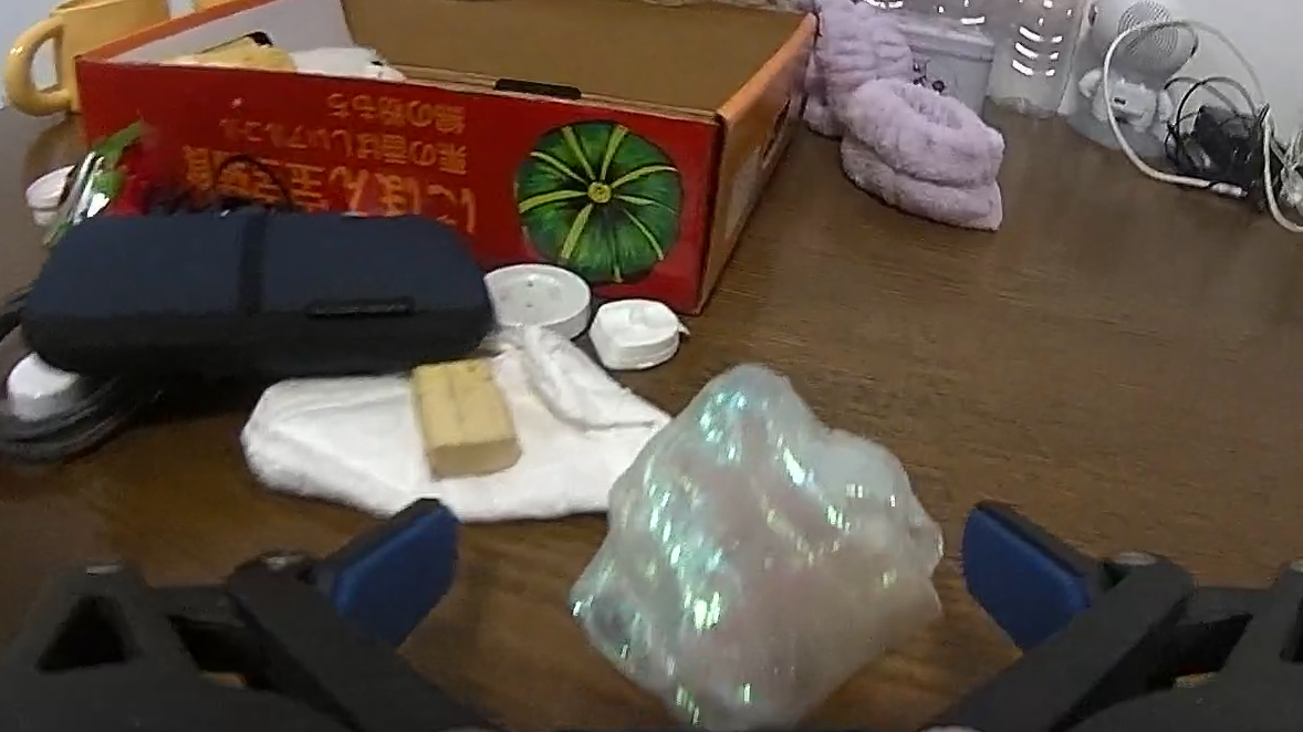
**Question:** If tape were laid horizontally from the left edge of the picture, which would it reach only using more tape, the wooden block at pixel 465,418 or the navy pouch?
**Answer:** the wooden block

**Question:** Which side of the image centre is crowded by the white cloth at pixel 348,457, right or left?
**Answer:** left

**Question:** Cutting the photo along a vertical line between the wooden block at pixel 465,418 and the navy pouch, which half, left or right, would the wooden block at pixel 465,418 end up in?
**Answer:** right

**Question:** Suppose a robot drags the open red cardboard box at pixel 382,167 a little to the left. Relative to the image, is that away from the centre or toward the centre?
**Answer:** away from the centre

